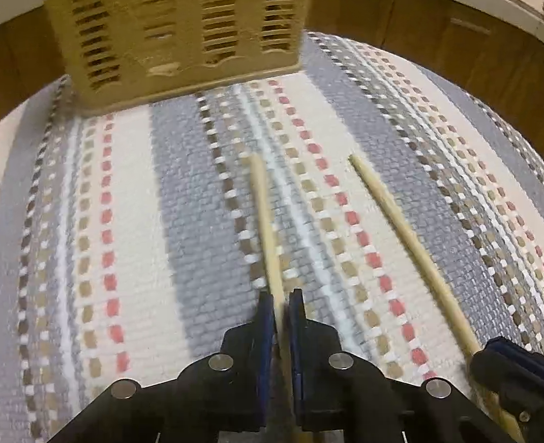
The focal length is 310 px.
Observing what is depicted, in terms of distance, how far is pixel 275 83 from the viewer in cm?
22.5

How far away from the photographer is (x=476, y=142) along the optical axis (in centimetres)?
21.0

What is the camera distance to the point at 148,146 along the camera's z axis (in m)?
0.18

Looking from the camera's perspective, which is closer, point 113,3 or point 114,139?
point 113,3

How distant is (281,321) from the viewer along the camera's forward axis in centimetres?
12.8

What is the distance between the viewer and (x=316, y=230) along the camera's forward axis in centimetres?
15.5

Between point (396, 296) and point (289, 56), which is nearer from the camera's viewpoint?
point (396, 296)

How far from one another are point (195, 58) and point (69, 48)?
0.09 metres

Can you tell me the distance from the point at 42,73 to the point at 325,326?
1.621 ft

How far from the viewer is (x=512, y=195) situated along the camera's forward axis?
18.2 cm

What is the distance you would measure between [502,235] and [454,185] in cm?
4.7

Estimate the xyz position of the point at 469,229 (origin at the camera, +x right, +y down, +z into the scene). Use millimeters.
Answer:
(118, 4, 162)

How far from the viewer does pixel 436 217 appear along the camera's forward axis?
0.17 meters

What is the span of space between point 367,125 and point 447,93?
0.399 feet

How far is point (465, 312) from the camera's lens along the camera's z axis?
0.13m

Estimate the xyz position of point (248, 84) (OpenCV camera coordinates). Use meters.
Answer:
(-0.018, -0.104, 0.223)

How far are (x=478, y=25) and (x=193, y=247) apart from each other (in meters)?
0.69

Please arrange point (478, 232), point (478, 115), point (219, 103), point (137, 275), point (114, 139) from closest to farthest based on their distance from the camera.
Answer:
point (137, 275)
point (478, 232)
point (114, 139)
point (219, 103)
point (478, 115)

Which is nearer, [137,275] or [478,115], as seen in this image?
[137,275]

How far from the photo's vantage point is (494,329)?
0.13m

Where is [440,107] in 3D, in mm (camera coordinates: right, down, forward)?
(144, -99, 230)

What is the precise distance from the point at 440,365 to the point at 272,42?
234mm

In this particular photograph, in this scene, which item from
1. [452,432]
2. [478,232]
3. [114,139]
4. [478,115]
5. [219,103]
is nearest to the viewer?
[452,432]
